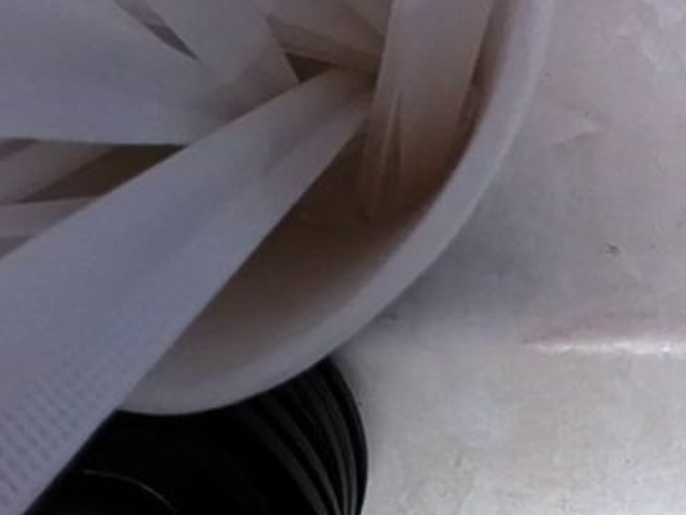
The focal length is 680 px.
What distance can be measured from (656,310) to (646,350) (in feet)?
0.033

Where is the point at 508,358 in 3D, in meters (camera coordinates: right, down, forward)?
(0.041, 0.025, 0.163)

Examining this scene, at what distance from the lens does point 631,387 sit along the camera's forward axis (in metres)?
0.156

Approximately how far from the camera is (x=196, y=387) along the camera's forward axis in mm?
62

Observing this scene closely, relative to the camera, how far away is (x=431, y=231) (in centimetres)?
5.9

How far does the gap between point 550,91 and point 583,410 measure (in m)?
0.078

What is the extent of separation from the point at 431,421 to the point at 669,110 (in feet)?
0.319

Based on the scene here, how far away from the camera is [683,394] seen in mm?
153

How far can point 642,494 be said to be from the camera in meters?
0.157

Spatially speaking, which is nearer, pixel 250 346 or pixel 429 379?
pixel 250 346

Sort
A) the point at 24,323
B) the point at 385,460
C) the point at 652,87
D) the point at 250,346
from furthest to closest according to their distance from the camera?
the point at 385,460, the point at 652,87, the point at 250,346, the point at 24,323

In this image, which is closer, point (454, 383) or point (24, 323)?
point (24, 323)

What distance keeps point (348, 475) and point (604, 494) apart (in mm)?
67

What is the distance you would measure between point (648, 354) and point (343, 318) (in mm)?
121

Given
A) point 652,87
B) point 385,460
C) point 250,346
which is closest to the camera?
point 250,346

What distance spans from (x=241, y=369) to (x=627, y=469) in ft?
0.437

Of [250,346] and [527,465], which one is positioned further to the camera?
[527,465]

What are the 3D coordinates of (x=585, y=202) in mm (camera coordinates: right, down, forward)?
(58, -13, 156)

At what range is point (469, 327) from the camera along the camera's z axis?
0.542ft

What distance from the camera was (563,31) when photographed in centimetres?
15.3

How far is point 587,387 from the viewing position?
0.521 ft

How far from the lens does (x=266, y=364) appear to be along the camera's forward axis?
0.064 m

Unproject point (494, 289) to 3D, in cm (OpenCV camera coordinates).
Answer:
(3.7, 0.8, 16.3)
